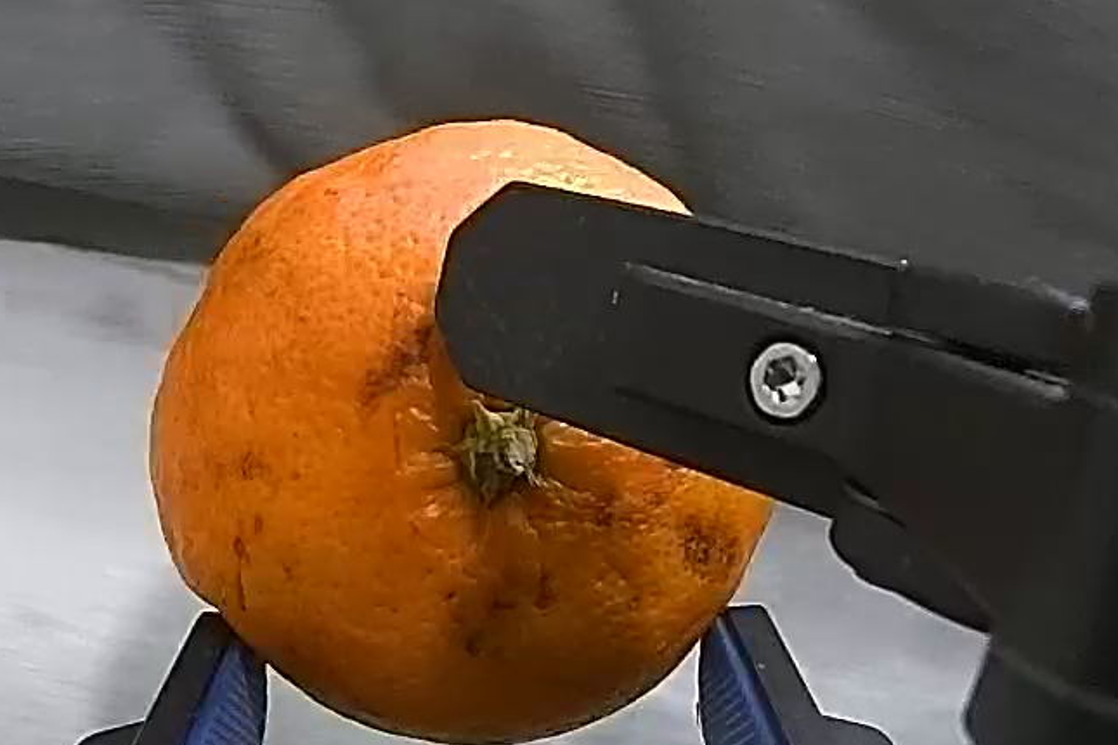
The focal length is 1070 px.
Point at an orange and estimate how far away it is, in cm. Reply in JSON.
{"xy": [461, 569], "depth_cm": 10.1}
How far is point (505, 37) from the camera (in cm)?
23.4
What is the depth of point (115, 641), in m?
0.184
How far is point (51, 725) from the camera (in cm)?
16.7
